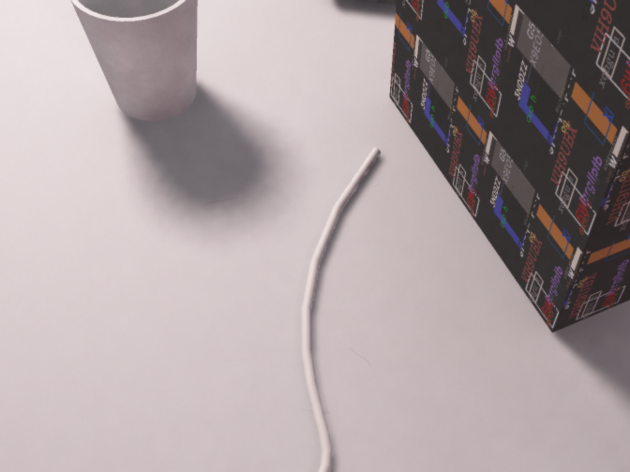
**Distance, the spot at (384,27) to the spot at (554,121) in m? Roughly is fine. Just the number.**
0.26

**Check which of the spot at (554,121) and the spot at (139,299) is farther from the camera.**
spot at (139,299)

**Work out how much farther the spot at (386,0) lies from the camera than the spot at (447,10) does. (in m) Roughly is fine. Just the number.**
0.17

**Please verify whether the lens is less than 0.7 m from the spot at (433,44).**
yes

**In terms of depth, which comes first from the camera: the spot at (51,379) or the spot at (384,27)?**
spot at (51,379)

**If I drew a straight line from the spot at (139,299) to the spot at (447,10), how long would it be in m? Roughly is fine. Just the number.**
0.23

